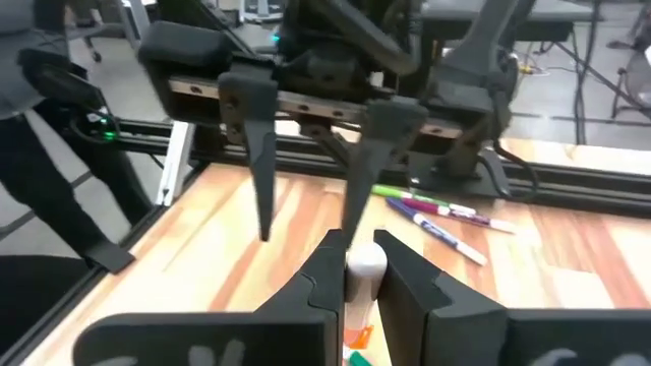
Query: Which of the two, pixel (442, 136) or pixel (117, 79), is further from the camera?
Result: Pixel (117, 79)
Query: Based on this photo, what's the distance between pixel (326, 18) and pixel (117, 79)?
Result: About 362.0cm
Query: Check: pixel (635, 94) nearer than 400cm to camera?
Result: Yes
Query: What depth does the camera see pixel (326, 18) at?
Result: About 16.5cm
Query: Tell me how far into the scene pixel (176, 104) sits, measured from the camera.
Result: About 19.0cm
Query: I need to know which of pixel (328, 137) and pixel (303, 140) is farther from the camera.
Result: Pixel (303, 140)
Query: Distance, pixel (442, 136) to pixel (176, 104)?
Result: About 16.4cm
